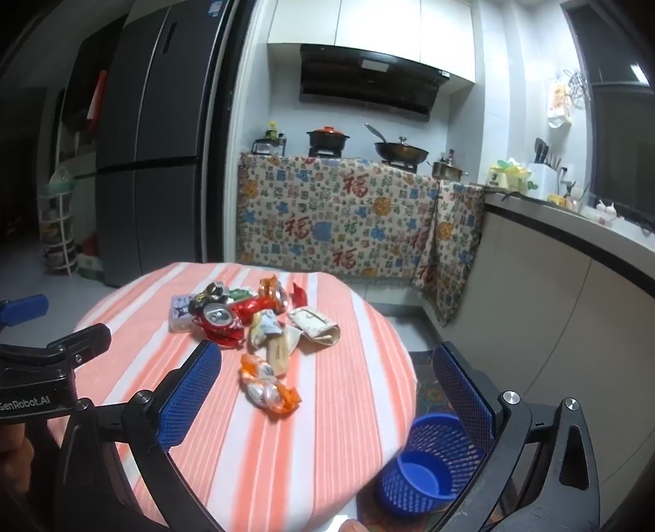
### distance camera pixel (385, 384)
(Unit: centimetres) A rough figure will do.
Pixel (385, 384) sits about 35 centimetres away.

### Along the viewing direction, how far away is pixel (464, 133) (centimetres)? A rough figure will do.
Maybe 121 centimetres.

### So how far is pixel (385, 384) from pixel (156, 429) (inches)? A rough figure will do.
approx 14 inches

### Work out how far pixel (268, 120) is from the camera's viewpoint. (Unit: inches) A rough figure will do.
Roughly 55 inches.

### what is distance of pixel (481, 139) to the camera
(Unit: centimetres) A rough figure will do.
About 104 centimetres from the camera.

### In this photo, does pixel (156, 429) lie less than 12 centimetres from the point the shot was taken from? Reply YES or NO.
YES

